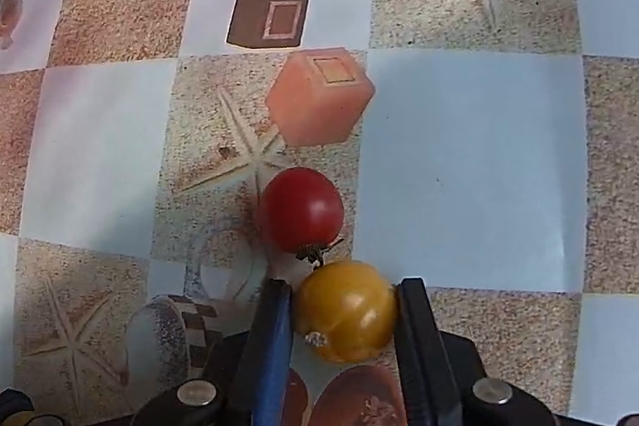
(1) At what distance from the camera does the red tomato at (300,214) appear?
Solution: Roughly 12.4 centimeters from the viewpoint.
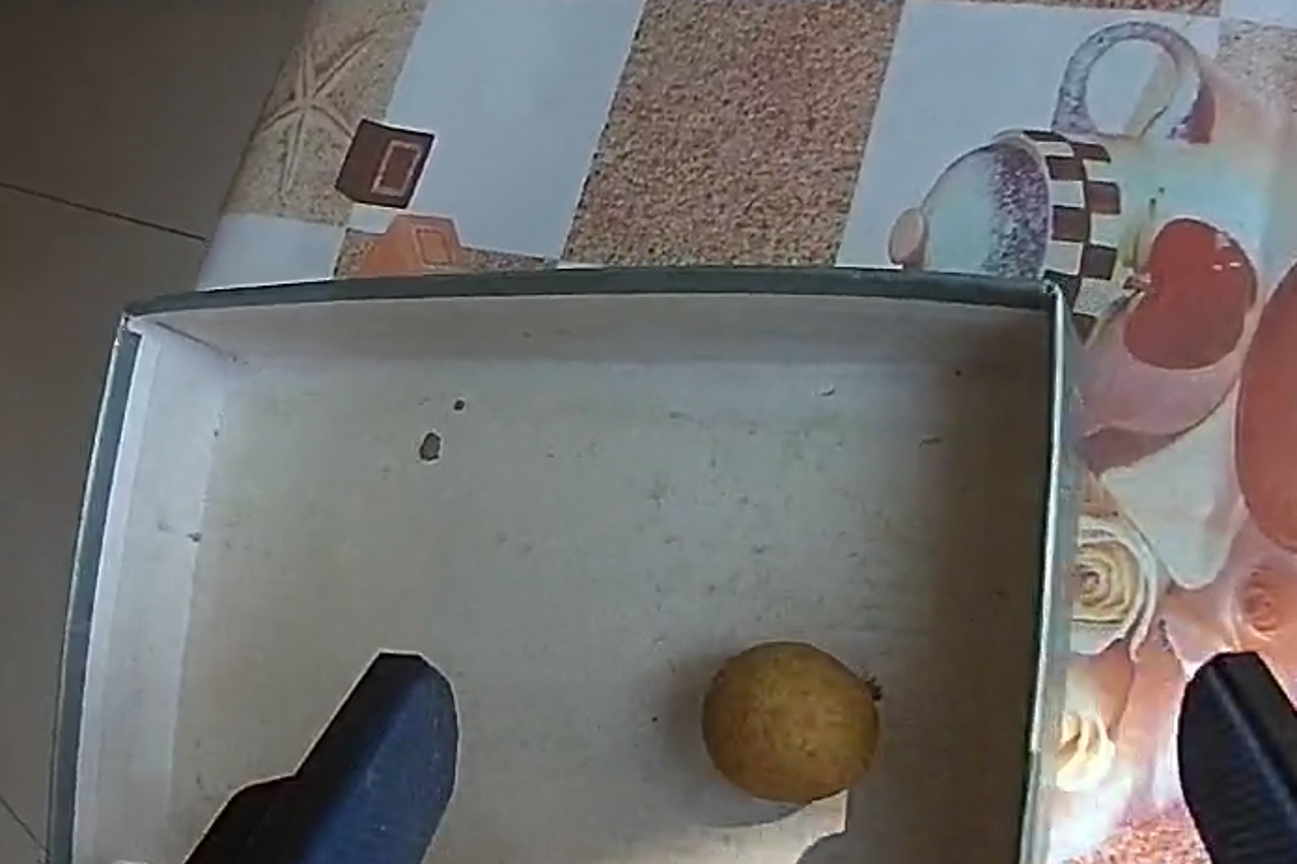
(2) At what distance from the camera does the small tan fruit at (795,728) appear?
Solution: Roughly 16.6 centimeters from the viewpoint.
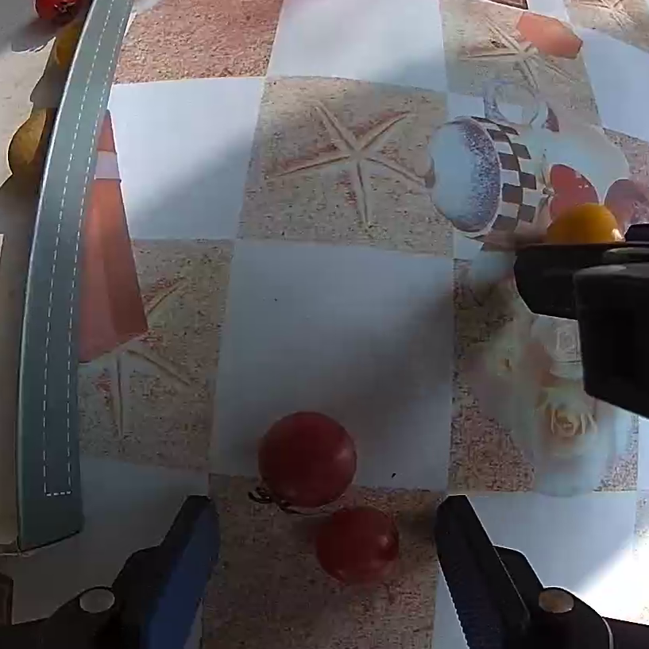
(3) At what distance from the camera does the tan fruit at (28,142) appear?
Solution: Roughly 11.5 centimeters from the viewpoint.
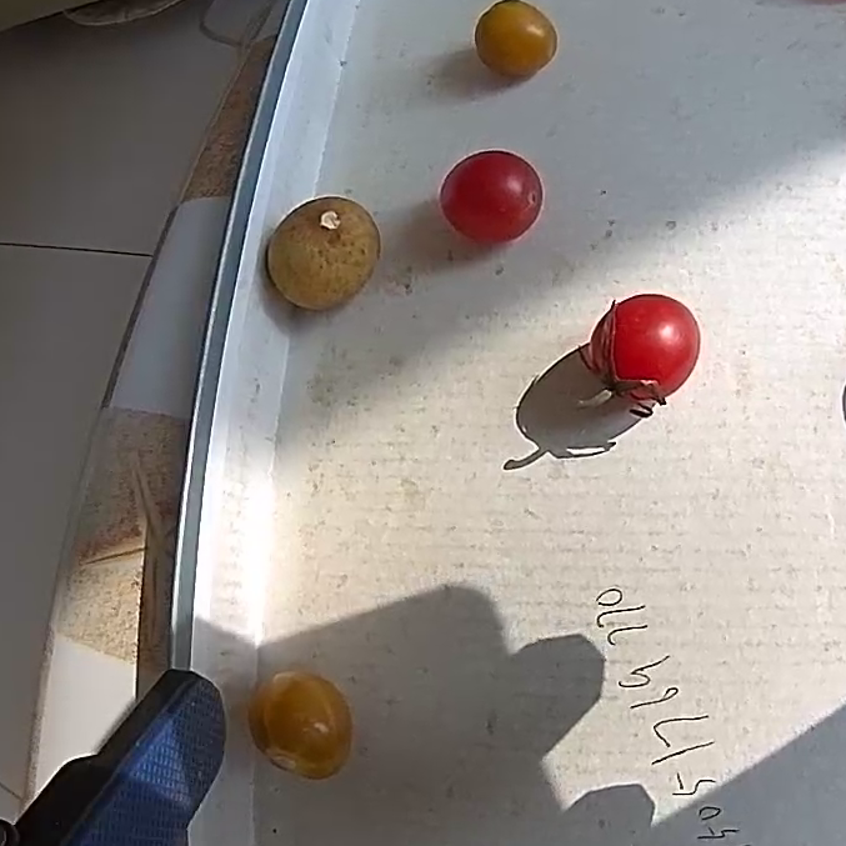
(4) At what distance from the camera does the brown fruit at (320,246) appear?
Solution: Roughly 16.7 centimeters from the viewpoint.
